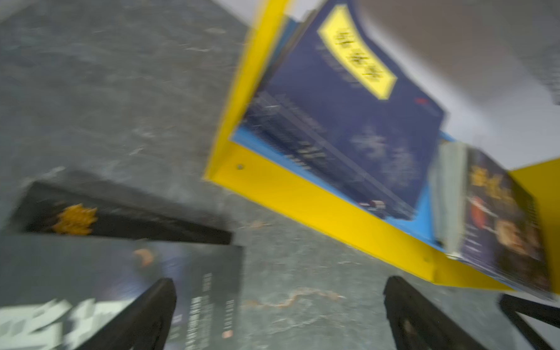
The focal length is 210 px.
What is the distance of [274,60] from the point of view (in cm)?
19.3

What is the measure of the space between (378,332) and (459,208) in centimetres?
23.9

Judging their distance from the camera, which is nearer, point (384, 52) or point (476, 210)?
point (384, 52)

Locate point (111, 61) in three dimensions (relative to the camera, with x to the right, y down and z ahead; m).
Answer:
(-0.254, -0.161, 0.309)

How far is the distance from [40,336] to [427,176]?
36.5 centimetres

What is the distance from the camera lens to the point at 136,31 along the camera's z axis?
339mm

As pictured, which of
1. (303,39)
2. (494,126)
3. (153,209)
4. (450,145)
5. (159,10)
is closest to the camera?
(303,39)

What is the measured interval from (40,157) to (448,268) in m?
0.682

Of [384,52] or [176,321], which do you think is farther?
[384,52]

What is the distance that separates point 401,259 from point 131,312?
1.536 feet

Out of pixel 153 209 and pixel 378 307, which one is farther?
pixel 378 307

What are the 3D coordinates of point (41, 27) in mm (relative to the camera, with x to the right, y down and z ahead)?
(-333, -192, 282)

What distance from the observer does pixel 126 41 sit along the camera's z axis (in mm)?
327

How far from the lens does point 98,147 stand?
26.9cm

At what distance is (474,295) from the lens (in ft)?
1.651

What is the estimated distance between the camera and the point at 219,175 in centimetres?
31.6

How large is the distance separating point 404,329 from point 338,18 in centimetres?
22.3

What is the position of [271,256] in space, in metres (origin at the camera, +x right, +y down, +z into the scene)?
(-0.013, 0.116, 0.325)

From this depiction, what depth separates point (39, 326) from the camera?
0.163m

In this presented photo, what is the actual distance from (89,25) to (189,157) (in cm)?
24.4

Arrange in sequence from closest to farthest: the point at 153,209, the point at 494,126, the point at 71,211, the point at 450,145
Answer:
the point at 71,211 → the point at 153,209 → the point at 450,145 → the point at 494,126

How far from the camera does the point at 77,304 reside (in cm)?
17.5

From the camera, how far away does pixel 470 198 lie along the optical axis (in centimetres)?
27.5
